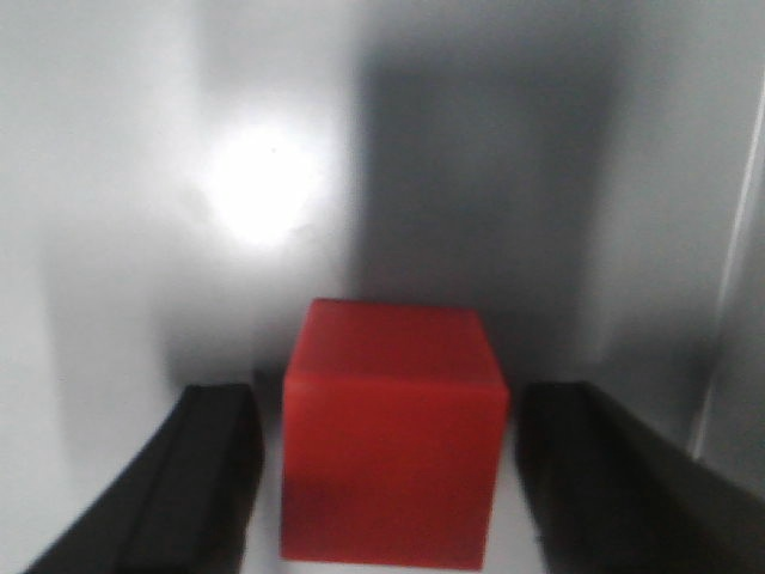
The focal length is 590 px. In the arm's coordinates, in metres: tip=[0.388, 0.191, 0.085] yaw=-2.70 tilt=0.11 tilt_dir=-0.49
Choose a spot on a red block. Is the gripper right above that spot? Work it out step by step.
Red block: pixel (397, 397)
Where the gripper would land: (383, 415)
Offset right in the picture: about 0.003 m
Offset up in the picture: about 0.016 m
Picture right, in the arm's axes = (cos(yaw), sin(yaw)) = (cos(-2.70), sin(-2.70)) = (-0.904, -0.427)
Picture up, in the arm's axes = (-sin(yaw), cos(yaw)) = (0.427, -0.904)
Move = offset right * picture right + offset up * picture up = 0.003 * (-0.904, -0.427) + 0.016 * (0.427, -0.904) = (0.004, -0.016) m
Target = tip + move = (0.388, 0.191) + (0.004, -0.016) = (0.392, 0.175) m
Distance to move = sqrt(0.004^2 + (-0.016)^2) = 0.016 m
Lined up (within 0.02 m)? 0.016 < 0.02, so yes
